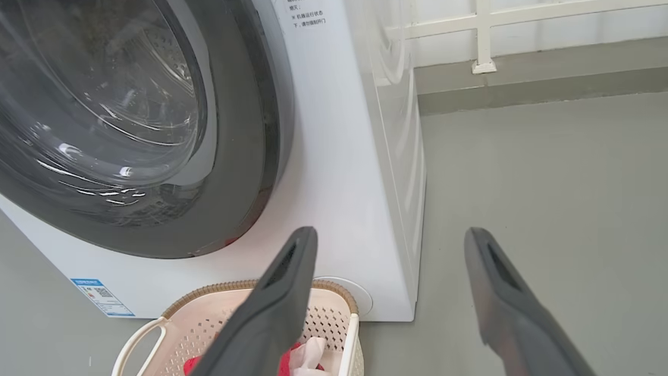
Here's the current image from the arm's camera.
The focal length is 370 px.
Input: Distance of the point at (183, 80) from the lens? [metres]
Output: 0.436 metres
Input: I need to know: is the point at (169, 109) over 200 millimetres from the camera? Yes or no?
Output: yes
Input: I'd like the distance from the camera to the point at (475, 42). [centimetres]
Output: 114.5 centimetres
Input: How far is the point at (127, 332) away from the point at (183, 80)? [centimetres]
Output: 55.6 centimetres
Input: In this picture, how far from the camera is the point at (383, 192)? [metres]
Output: 0.428 metres
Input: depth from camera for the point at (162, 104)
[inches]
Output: 18.7 inches
